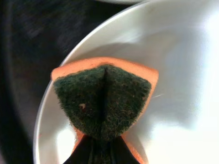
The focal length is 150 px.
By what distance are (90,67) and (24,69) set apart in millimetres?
58

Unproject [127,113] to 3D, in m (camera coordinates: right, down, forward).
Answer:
(0.010, 0.017, 0.081)

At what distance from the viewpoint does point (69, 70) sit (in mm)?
83

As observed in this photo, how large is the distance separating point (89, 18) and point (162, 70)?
5.9 centimetres

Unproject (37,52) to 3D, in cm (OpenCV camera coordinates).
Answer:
(-5.3, -2.1, 10.5)

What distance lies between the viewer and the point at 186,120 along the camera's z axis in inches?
3.95

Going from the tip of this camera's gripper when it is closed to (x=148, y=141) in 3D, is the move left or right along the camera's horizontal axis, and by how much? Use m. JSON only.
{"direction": "right", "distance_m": 0.033}

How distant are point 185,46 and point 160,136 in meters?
0.06

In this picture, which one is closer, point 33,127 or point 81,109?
point 81,109

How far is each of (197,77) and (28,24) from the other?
121mm

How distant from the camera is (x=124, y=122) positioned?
80mm

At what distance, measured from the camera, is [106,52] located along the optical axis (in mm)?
90

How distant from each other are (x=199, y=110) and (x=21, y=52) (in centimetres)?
13.0

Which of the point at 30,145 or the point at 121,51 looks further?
the point at 30,145

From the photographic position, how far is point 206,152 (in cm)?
10.1

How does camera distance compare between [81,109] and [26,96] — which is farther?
[26,96]

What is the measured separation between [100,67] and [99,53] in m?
0.01

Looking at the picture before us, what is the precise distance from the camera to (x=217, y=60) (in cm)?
9.4

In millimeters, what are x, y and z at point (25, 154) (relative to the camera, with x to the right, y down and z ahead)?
(-67, 57, 113)

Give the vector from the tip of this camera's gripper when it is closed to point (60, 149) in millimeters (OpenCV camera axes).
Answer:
(-27, 12, 4)

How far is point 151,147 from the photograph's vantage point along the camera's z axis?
0.10 metres

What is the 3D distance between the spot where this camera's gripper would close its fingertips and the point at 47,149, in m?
0.04

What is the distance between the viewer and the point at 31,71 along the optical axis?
106 millimetres

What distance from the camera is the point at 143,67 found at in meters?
0.09
